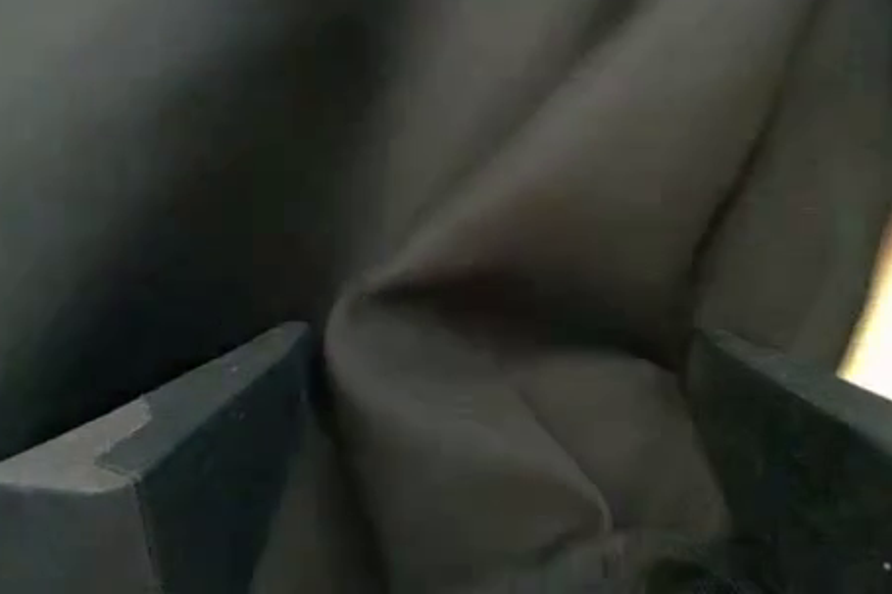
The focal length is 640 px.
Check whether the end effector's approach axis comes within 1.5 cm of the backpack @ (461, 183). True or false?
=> false
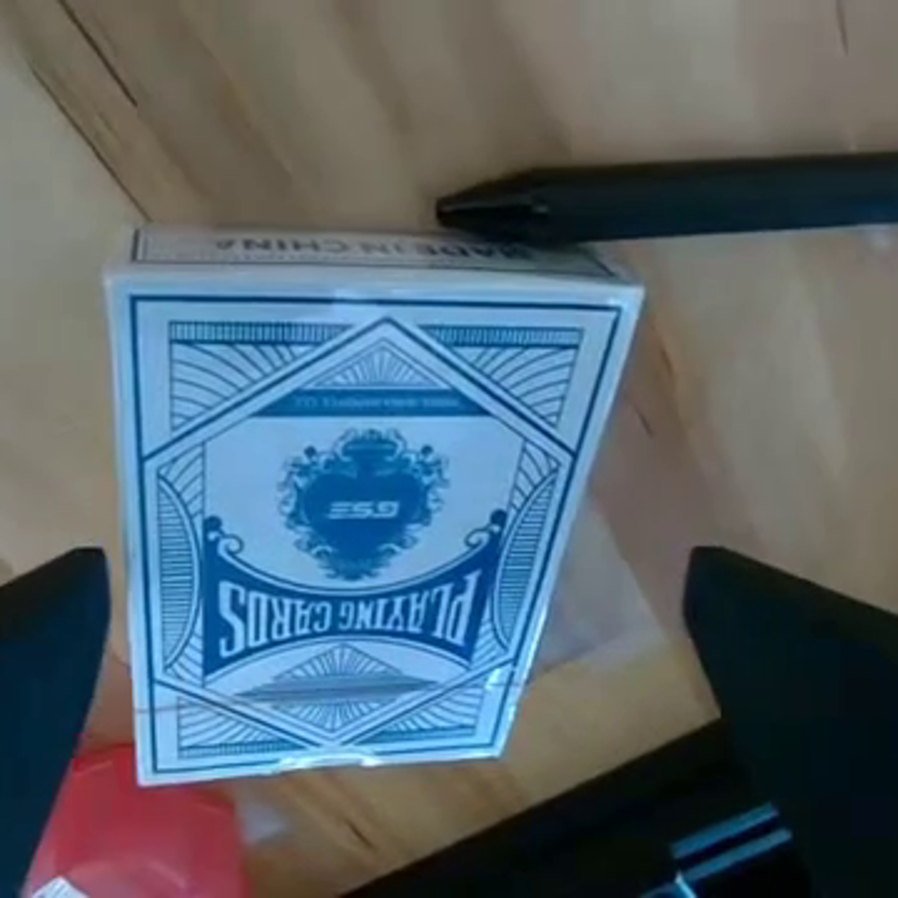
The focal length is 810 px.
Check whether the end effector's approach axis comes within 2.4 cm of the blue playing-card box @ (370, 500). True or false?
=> true
